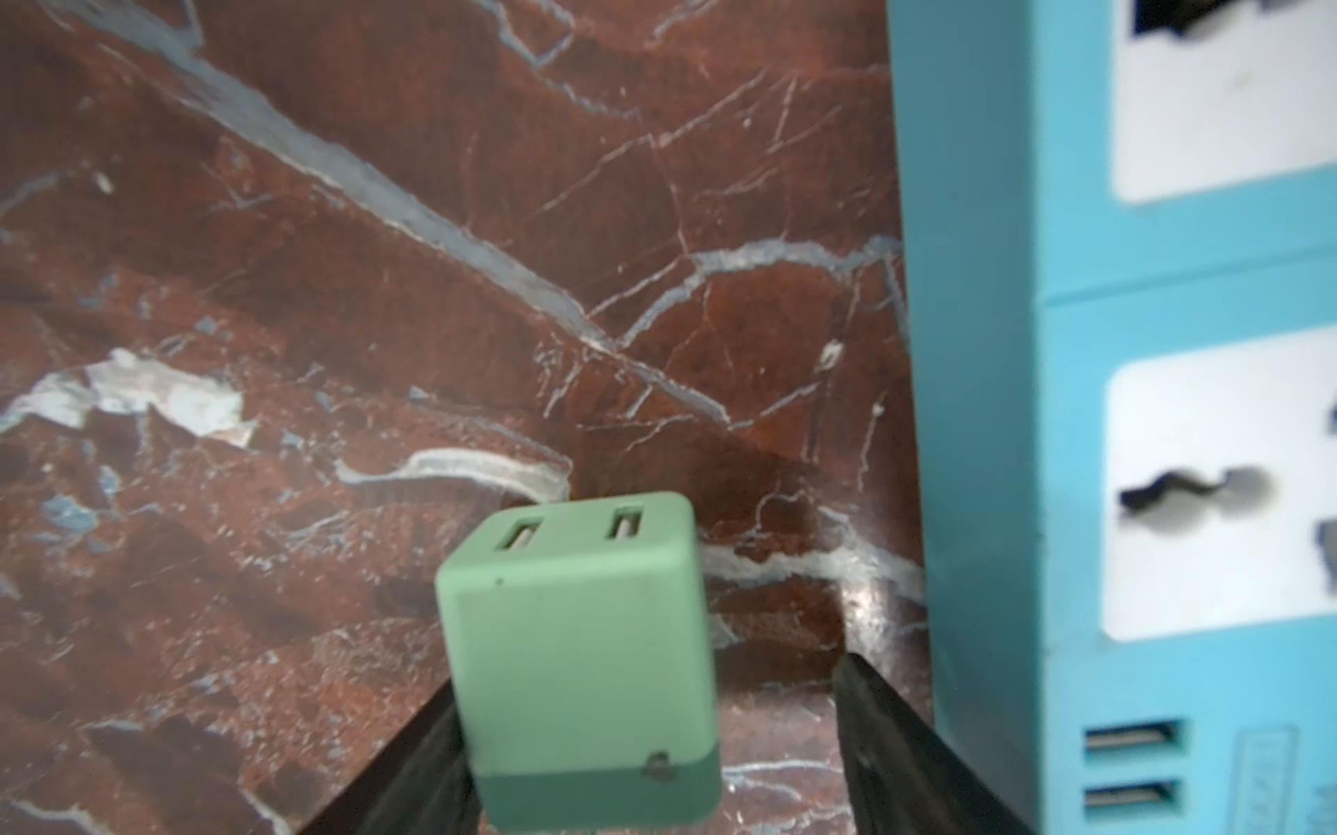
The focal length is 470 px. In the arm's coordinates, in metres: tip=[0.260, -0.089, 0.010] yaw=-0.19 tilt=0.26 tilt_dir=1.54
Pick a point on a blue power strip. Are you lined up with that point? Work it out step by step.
Blue power strip: pixel (1012, 433)
Spot straight below the gripper: (662, 686)
Gap right in the picture ≈ 0.045 m
Gap up in the picture ≈ 0.054 m
Picture right, in the arm's axes = (cos(yaw), sin(yaw)) = (cos(-0.19), sin(-0.19)) = (0.982, -0.189)
Picture up, in the arm's axes = (-sin(yaw), cos(yaw)) = (0.189, 0.982)
Move = gap right × picture right + gap up × picture up = 0.045 × (0.982, -0.189) + 0.054 × (0.189, 0.982) = (0.054, 0.045) m
Goal = tip + move = (0.260, -0.089) + (0.054, 0.045) = (0.314, -0.044) m
Length of the move = √(0.054² + 0.045²) = 0.070 m
Lined up (within 0.02 m)? 0.070 ≥ 0.02, so no
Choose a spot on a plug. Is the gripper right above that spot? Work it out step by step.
Plug: pixel (579, 651)
Spot straight below the gripper: (662, 686)
Gap right in the picture ≈ -0.012 m
Gap up in the picture ≈ 0.023 m
Picture right, in the arm's axes = (cos(yaw), sin(yaw)) = (cos(-0.19), sin(-0.19)) = (0.982, -0.189)
Picture up, in the arm's axes = (-sin(yaw), cos(yaw)) = (0.189, 0.982)
Move = gap right × picture right + gap up × picture up = -0.012 × (0.982, -0.189) + 0.023 × (0.189, 0.982) = (-0.007, 0.025) m
Goal = tip + move = (0.260, -0.089) + (-0.007, 0.025) = (0.253, -0.064) m
Length of the move = √((-0.007)² + 0.025²) = 0.026 m
Lined up (within 0.02 m)? 0.026 ≥ 0.02, so no
